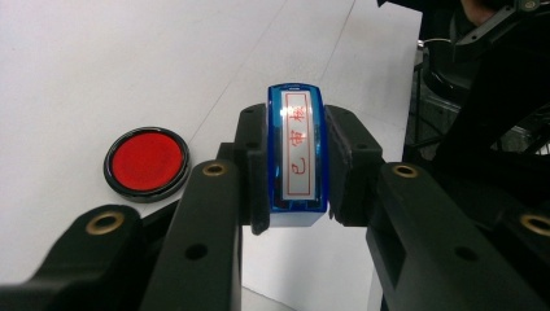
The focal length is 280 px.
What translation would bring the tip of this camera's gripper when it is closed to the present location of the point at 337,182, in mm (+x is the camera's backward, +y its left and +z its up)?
(15, -16, -13)

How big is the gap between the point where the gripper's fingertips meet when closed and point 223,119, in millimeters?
188

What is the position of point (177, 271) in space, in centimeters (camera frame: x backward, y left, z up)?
(-4.9, 1.7, -2.0)

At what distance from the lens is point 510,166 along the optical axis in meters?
0.372

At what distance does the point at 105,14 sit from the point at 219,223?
1.289 ft

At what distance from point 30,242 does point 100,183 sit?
6.0cm

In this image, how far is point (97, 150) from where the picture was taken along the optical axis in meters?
0.248

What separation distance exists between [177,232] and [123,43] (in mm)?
338

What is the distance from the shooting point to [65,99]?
0.272 metres

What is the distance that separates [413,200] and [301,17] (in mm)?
383

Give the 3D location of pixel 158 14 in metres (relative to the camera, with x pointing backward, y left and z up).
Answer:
(-0.356, 0.148, 0.179)

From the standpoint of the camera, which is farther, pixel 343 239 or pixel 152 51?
pixel 152 51

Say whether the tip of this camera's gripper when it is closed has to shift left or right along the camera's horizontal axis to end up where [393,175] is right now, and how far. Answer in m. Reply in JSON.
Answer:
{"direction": "right", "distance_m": 0.028}

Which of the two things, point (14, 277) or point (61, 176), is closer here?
point (14, 277)

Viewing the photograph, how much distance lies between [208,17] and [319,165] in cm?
34.3

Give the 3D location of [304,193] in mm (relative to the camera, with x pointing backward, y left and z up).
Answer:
(-93, -10, -13)

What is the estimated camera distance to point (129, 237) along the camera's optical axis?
0.190ft

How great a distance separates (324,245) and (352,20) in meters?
0.329

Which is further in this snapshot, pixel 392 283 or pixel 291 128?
pixel 291 128

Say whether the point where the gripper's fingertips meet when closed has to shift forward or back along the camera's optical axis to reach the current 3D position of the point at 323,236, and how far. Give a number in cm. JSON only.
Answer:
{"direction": "forward", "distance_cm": 12.7}

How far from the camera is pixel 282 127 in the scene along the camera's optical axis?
0.096 metres

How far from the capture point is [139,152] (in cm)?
24.0

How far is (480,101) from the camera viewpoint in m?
0.379

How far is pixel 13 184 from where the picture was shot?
0.734 feet

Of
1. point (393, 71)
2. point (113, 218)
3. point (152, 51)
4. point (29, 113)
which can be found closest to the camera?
point (113, 218)

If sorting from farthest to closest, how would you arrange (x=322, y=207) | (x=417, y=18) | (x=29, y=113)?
(x=417, y=18) > (x=29, y=113) > (x=322, y=207)

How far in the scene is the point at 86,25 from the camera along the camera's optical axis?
0.329 m
